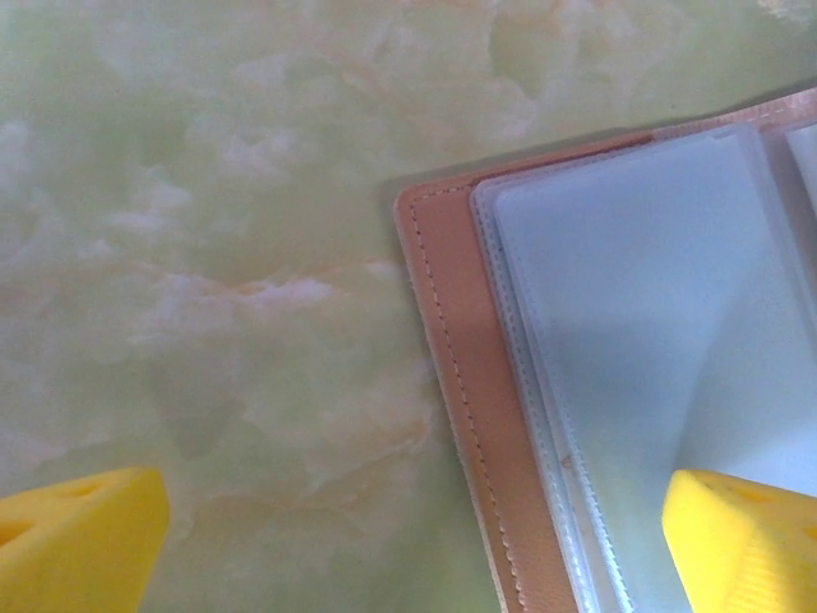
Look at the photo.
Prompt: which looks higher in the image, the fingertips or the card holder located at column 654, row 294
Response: the card holder located at column 654, row 294

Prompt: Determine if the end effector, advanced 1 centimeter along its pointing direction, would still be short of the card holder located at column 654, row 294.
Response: yes

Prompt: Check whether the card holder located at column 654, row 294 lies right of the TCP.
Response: yes

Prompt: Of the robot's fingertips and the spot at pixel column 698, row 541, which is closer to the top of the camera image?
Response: the robot's fingertips

